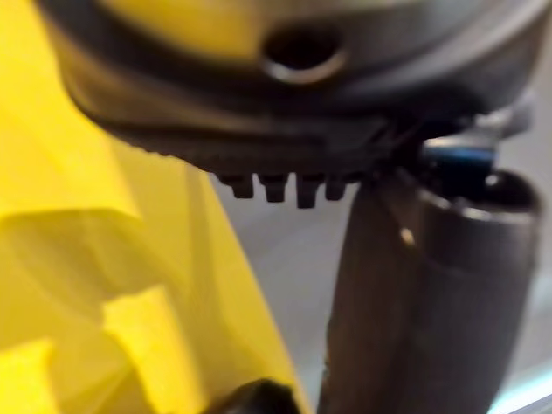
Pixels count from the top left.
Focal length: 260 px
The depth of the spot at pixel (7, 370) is 4.1 inches.
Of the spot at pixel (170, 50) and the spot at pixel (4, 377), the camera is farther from the spot at pixel (4, 377).
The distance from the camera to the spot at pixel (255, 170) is 2.9 inches.
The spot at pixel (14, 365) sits 4.2 inches from the camera.
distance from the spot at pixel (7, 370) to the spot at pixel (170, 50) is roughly 5.7 inches
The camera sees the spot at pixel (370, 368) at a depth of 2.3 inches.
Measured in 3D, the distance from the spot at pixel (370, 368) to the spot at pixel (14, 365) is 5.7 inches.
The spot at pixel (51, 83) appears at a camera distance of 8.5 inches.
